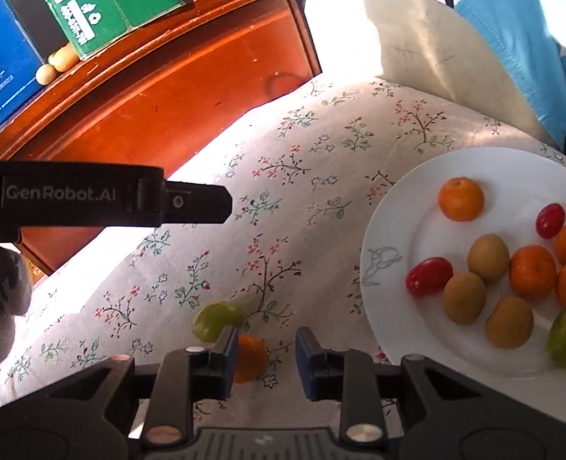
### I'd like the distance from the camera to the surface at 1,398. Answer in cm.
Roughly 23.4 centimetres.

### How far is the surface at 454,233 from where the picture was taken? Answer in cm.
Roughly 21.1 centimetres.

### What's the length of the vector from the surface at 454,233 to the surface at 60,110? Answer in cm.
Roughly 35.7 centimetres.

